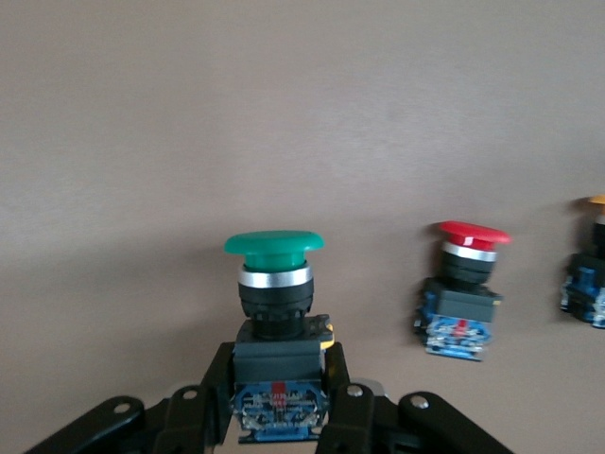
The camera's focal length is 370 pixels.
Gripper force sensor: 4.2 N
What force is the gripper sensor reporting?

The gripper force sensor is reporting 4.2 N.

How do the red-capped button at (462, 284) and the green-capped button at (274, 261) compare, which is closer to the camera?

The green-capped button

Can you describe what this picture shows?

Several push-button switches with colored mushroom-shaped caps are on a plain grayish surface, with a black gripper around one of them.

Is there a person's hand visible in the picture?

No, there isn't.

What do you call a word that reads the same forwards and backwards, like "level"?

A word that reads the same in both directions is called a palindrome.

